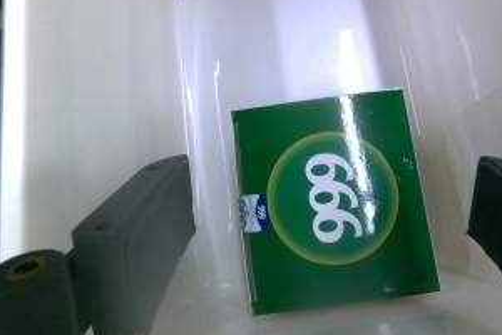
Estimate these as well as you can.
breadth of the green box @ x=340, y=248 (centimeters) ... 7.4
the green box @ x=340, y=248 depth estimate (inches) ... 5.7
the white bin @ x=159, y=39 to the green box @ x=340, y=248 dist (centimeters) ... 16.7
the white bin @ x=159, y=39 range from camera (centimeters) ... 22.2
